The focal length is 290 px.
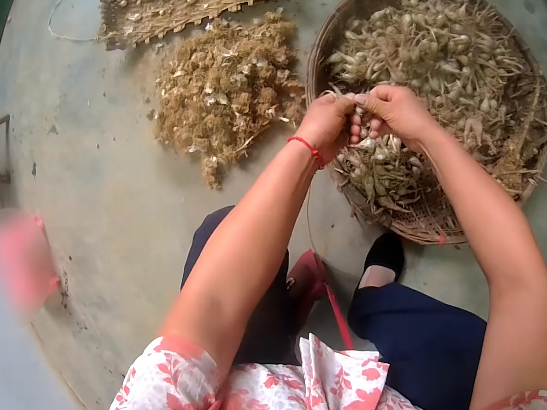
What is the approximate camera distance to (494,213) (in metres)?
0.244

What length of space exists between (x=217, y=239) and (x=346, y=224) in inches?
14.35

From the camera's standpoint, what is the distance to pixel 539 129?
43.6cm

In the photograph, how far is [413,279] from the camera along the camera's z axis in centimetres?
60.0

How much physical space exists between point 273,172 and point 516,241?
28.8 cm

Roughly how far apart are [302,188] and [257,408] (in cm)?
24.6

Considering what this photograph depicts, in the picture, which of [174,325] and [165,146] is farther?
[165,146]

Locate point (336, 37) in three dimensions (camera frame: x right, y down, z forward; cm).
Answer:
(11.1, -32.9, 47.7)

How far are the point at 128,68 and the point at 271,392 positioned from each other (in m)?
0.705

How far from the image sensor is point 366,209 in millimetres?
497

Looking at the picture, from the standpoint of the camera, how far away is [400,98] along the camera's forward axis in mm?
336

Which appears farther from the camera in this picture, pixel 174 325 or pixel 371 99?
pixel 371 99

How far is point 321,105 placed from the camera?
35.5cm

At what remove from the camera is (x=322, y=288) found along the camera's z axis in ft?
1.387

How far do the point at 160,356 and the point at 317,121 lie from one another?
310 mm

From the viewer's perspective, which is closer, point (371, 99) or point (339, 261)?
point (371, 99)

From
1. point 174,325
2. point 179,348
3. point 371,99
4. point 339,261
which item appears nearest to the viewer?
point 179,348

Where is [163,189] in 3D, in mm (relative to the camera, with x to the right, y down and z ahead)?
(-256, -40, 626)

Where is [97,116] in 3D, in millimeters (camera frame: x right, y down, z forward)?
(-457, -231, 603)

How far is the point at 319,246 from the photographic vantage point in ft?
2.016

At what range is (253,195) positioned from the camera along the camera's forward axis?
318 mm

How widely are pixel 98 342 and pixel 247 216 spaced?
83.5 centimetres

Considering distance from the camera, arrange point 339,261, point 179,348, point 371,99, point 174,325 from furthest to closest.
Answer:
point 339,261 > point 371,99 > point 174,325 > point 179,348
